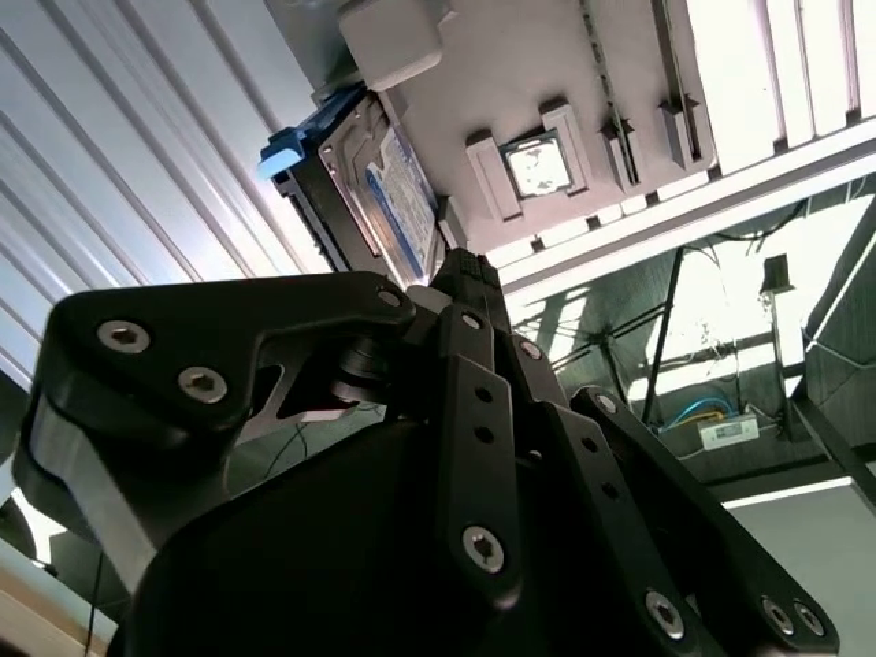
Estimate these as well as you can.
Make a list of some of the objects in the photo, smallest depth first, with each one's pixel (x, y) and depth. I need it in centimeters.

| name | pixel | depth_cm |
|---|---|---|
| hard drive | [357, 184] | 21.8 |
| white power adapter | [715, 434] | 157.5 |

